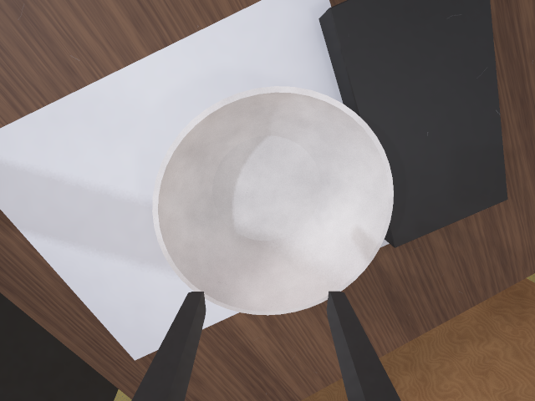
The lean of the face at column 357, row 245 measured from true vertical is 20 degrees.
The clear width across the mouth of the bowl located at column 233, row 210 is 16 centimetres.
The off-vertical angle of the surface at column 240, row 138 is 37 degrees.
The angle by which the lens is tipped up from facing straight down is 20 degrees.
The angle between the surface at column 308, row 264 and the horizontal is 62 degrees.
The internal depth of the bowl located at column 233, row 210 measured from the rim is 6 centimetres.
